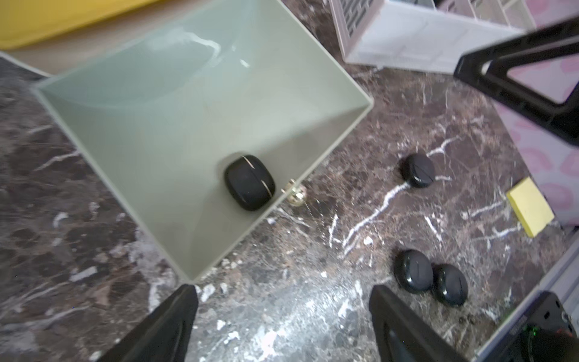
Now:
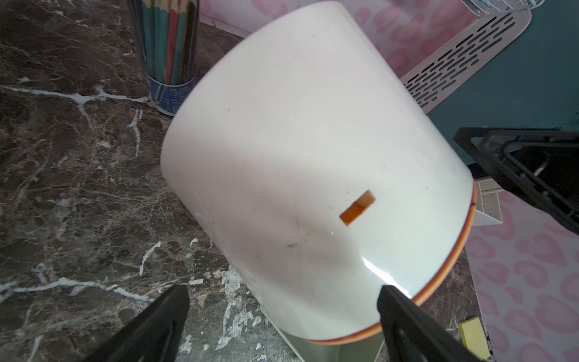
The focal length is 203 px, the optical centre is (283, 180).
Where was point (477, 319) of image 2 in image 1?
[528, 181]
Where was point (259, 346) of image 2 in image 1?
[221, 323]
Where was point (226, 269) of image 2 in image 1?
[132, 238]
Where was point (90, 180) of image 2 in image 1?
out of view
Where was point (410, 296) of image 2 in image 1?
moved
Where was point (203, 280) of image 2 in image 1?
[95, 267]
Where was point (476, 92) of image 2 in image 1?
out of view
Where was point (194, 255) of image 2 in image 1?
[66, 237]
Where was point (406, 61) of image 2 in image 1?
out of view
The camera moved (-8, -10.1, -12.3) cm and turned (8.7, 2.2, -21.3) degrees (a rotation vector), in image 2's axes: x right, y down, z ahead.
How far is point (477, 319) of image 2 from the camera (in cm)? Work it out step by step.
Same point in image 1: (528, 181)
Lens distortion: small, but non-square pixels can throw off triangulation
Depth ≈ 50.4 cm
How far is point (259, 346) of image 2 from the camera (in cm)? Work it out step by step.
Same point in image 1: (221, 323)
Lens distortion: small, but non-square pixels can throw off triangulation
Depth ≈ 29.6 cm
